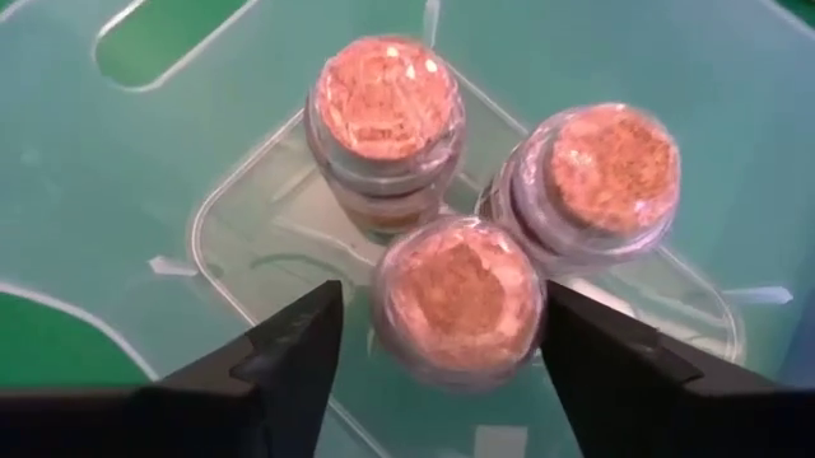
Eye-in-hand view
How far is the spice jar at 460,293 from the end of the gripper fingers?
Approx. 0.024 m.

